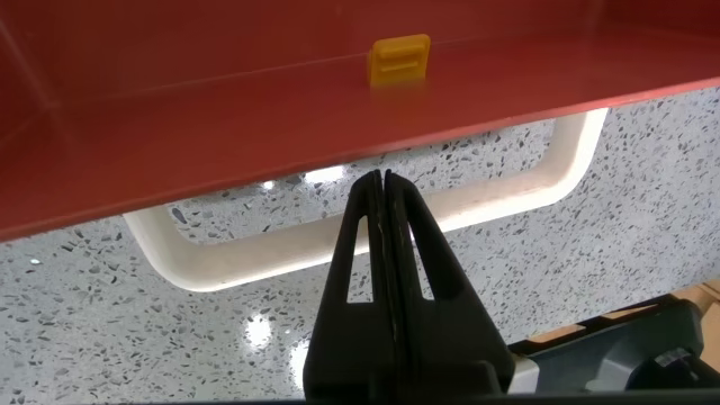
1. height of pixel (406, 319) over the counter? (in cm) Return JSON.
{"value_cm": 8.4}
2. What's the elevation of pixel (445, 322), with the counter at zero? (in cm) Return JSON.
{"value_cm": 8.7}
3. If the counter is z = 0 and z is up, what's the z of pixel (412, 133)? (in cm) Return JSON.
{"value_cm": 5.9}
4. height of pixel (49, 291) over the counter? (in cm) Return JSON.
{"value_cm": 0.0}
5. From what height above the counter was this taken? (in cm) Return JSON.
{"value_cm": 12.8}
